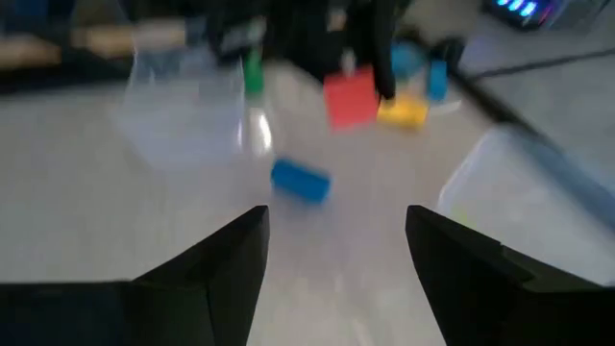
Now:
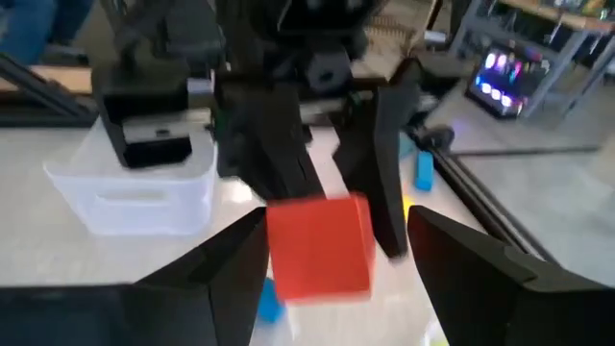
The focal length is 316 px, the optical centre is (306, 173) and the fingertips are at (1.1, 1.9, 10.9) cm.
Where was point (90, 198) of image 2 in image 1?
[146, 136]
